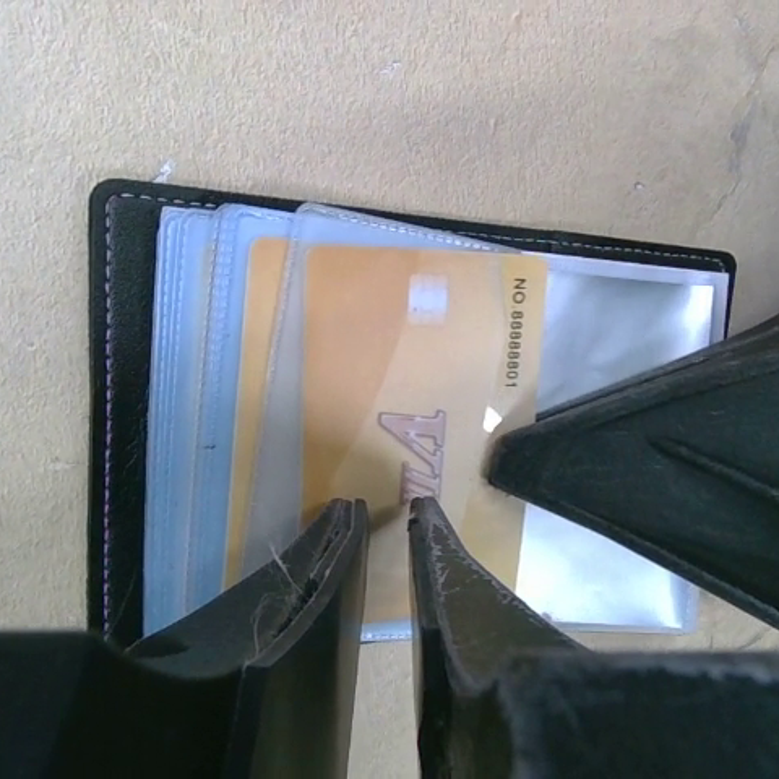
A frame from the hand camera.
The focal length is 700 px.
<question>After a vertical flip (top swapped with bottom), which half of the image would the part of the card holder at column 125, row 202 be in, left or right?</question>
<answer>left</answer>
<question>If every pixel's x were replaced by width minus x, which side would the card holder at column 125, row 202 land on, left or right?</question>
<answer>right</answer>
